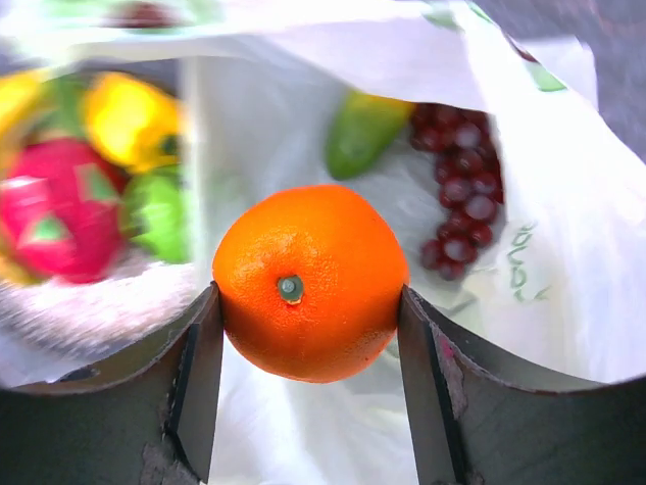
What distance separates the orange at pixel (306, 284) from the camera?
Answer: Roughly 5.2 in from the viewpoint.
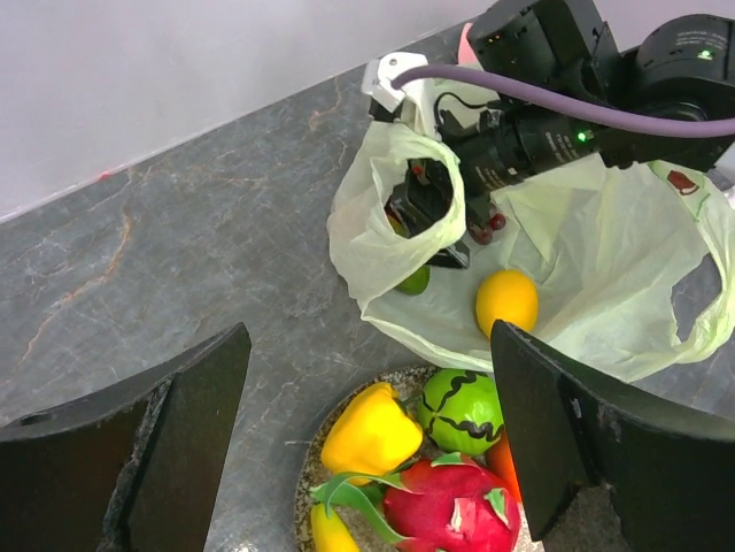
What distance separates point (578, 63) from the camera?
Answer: Roughly 10.6 in from the viewpoint.
